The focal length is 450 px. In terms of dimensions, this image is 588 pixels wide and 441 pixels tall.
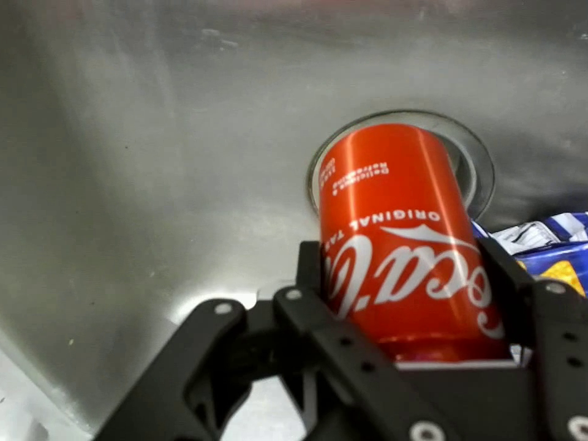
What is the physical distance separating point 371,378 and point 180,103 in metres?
0.200

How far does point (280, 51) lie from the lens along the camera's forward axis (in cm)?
22.0

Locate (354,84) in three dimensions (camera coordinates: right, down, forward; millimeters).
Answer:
(32, -71, 230)

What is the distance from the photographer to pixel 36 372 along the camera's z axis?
0.221 m

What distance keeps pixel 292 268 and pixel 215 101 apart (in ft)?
0.475

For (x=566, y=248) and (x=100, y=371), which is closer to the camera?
(x=566, y=248)

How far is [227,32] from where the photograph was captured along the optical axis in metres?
0.215

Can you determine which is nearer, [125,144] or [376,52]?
[376,52]

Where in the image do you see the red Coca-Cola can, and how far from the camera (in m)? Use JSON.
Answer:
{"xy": [407, 229], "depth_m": 0.138}

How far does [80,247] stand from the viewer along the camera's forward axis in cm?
24.1

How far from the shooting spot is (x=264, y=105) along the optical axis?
24.3cm

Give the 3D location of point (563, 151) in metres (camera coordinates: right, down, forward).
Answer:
(0.151, -0.039, 0.244)

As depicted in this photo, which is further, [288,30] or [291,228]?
[291,228]

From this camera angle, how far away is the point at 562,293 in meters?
0.111

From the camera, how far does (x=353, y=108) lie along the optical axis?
0.790 feet

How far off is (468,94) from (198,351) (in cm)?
19.3

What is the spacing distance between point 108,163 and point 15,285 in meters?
0.083

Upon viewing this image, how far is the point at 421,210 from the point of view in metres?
0.142
